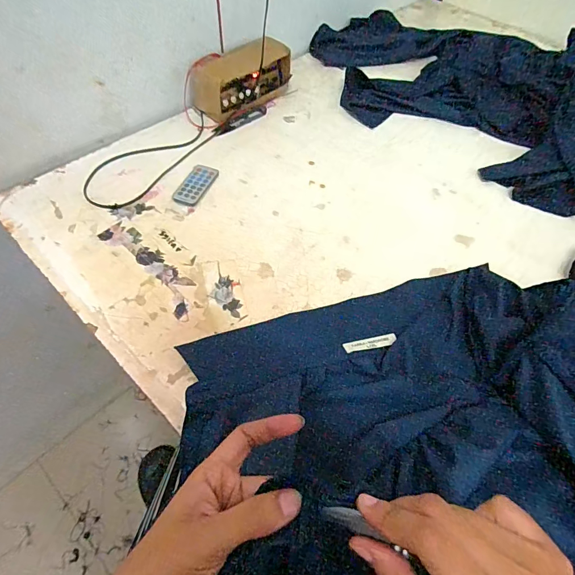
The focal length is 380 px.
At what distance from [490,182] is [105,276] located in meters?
0.610

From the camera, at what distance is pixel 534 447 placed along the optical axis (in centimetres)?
35.1

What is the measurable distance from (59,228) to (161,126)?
0.256 metres

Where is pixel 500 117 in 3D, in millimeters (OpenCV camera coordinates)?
(387, -308, 684)

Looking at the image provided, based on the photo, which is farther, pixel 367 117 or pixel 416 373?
pixel 367 117

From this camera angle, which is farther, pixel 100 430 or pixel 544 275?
pixel 100 430

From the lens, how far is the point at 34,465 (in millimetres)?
992

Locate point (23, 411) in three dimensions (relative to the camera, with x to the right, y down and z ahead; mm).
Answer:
(-676, 316, 961)

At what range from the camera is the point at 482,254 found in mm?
535

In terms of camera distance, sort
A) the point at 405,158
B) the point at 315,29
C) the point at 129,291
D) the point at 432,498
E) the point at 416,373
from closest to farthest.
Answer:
the point at 432,498
the point at 416,373
the point at 129,291
the point at 405,158
the point at 315,29

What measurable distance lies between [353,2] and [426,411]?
2.973 feet

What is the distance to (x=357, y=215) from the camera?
0.571 m

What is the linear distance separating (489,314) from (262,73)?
0.571m

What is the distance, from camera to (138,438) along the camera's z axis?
1082 millimetres

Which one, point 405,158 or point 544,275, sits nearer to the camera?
point 544,275

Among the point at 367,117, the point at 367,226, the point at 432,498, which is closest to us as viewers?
the point at 432,498

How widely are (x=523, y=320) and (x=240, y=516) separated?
35.9cm

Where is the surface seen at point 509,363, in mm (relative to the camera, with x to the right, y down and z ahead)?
(229, 79, 389)

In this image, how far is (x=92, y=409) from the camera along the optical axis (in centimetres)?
106.5

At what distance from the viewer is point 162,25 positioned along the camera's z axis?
1.873ft

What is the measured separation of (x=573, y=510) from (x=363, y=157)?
0.534 metres

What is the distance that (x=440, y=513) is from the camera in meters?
0.195

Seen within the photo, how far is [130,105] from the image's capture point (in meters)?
0.613
